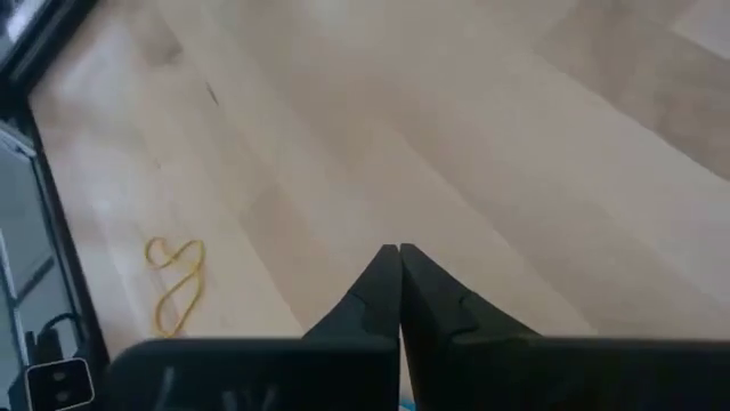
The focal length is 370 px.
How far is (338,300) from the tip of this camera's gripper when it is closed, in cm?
14.7

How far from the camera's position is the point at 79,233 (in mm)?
394

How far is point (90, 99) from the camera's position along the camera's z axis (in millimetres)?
440

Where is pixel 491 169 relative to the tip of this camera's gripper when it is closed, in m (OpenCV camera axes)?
(0.065, -0.040, 0.112)

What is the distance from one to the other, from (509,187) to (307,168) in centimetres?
14.4

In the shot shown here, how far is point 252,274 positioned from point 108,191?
0.22m

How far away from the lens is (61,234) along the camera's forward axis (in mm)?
404

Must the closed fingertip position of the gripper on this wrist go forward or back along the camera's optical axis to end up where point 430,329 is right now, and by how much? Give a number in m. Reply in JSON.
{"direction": "back", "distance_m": 0.034}

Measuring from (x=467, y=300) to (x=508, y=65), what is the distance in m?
0.20

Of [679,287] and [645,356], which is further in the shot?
[679,287]

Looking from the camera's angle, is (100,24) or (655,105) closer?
(655,105)

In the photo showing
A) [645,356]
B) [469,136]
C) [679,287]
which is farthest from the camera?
[469,136]

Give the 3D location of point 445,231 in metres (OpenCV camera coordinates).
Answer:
(0.049, 0.016, 0.225)

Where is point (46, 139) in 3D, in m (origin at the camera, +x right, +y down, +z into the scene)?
(-0.406, -0.083, 0.467)

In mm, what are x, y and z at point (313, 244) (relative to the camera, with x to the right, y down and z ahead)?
(-37, 28, 263)

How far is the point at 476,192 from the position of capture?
8.75 inches

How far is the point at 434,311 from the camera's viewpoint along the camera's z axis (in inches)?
2.85

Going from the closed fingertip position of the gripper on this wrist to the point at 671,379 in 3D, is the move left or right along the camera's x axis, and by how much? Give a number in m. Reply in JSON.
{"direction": "right", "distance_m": 0.018}

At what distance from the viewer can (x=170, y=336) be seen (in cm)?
30.5

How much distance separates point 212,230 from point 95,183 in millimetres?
195

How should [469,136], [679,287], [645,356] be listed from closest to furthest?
1. [645,356]
2. [679,287]
3. [469,136]

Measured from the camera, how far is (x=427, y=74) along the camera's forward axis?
25.3cm

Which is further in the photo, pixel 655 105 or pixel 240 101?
pixel 240 101

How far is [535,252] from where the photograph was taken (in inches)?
7.93

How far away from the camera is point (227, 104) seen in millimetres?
333

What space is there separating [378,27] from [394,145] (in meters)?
0.10

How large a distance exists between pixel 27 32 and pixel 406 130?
0.57 m
